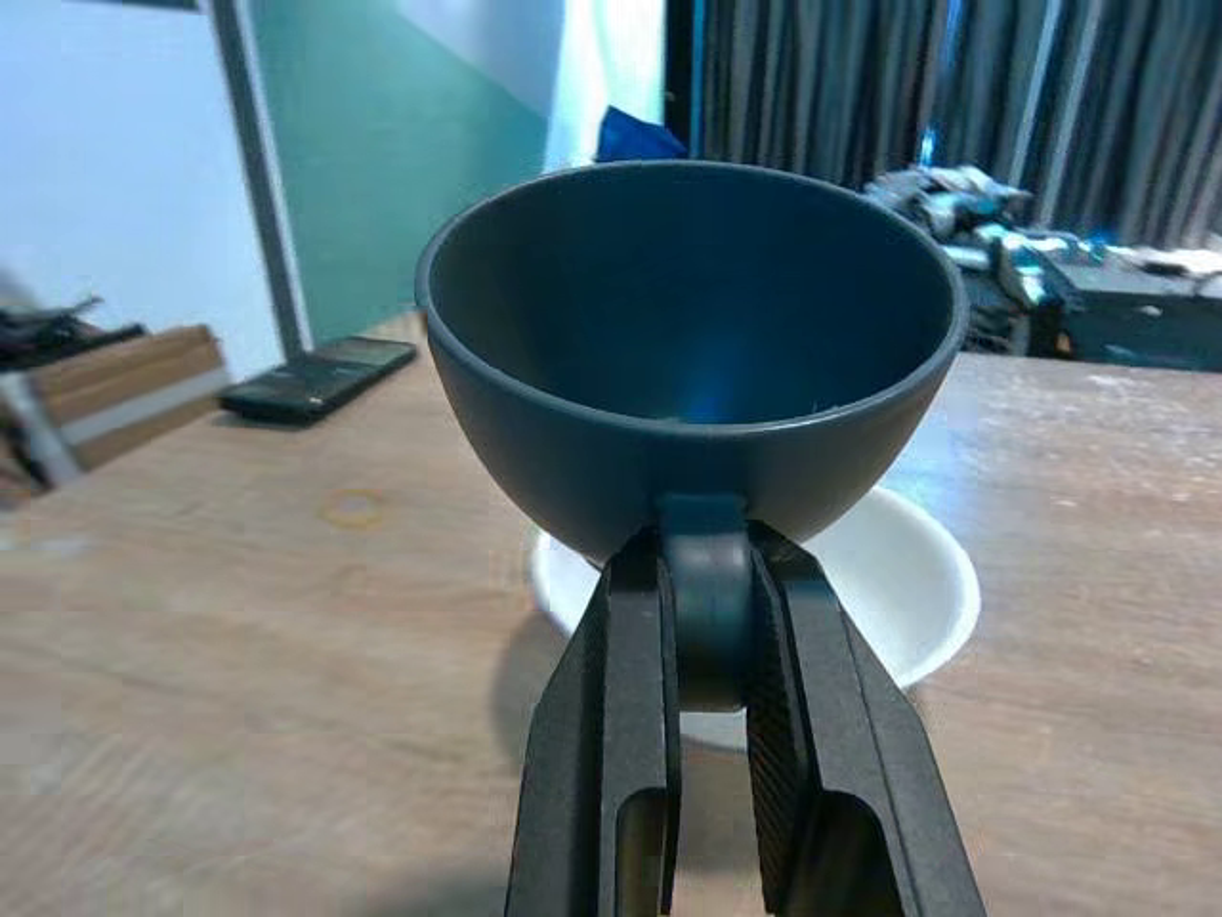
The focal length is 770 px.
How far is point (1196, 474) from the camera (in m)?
0.400
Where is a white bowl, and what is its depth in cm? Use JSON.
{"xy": [902, 574], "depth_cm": 29.1}
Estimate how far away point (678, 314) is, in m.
0.181
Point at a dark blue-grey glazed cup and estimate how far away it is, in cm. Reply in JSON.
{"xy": [655, 329], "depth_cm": 18.3}
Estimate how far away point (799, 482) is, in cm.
10.7
